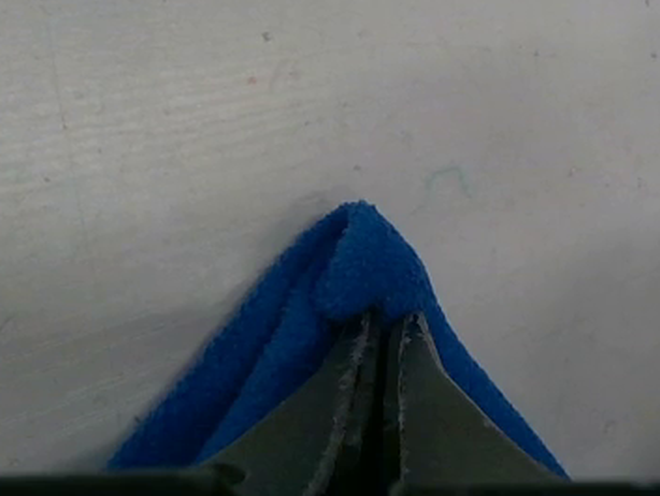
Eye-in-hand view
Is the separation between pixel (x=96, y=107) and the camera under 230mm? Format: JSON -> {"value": true}
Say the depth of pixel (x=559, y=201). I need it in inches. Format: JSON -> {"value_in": 7.6}
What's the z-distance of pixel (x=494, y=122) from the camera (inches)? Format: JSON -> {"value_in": 7.2}
